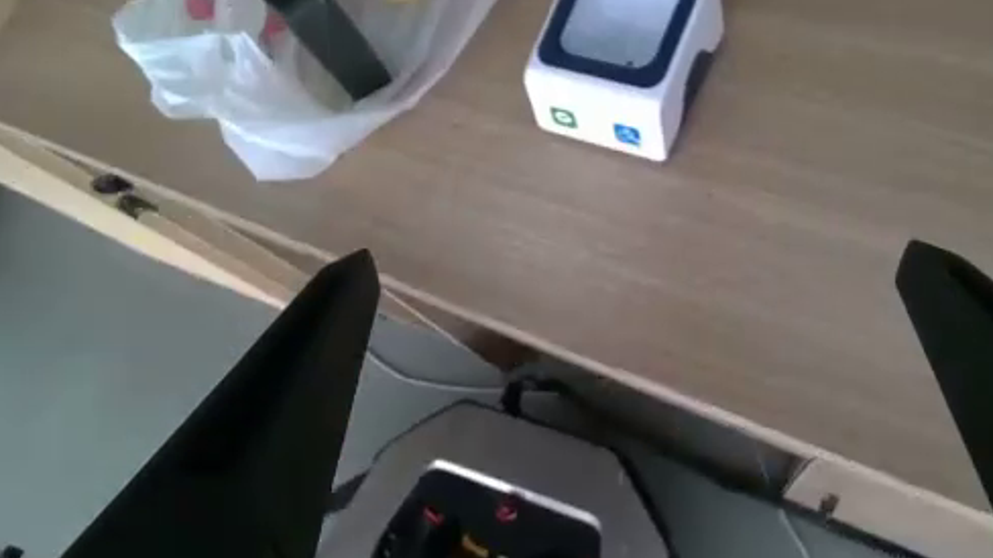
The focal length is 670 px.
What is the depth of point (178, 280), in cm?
137.2
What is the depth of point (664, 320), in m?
0.391
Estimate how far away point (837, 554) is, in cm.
96.5
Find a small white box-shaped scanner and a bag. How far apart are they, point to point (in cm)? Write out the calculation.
Small white box-shaped scanner: pixel (629, 39), depth ≈ 39.2 cm
Bag: pixel (226, 64), depth ≈ 40.0 cm
Offset in the image plane ≈ 24.3 cm
Depth offset = 40.0 - 39.2 = 0.8 cm
Straight-line distance = √(offset in the image plane² + depth offset²) = √(24.3² + 0.8²) = 24.3 cm
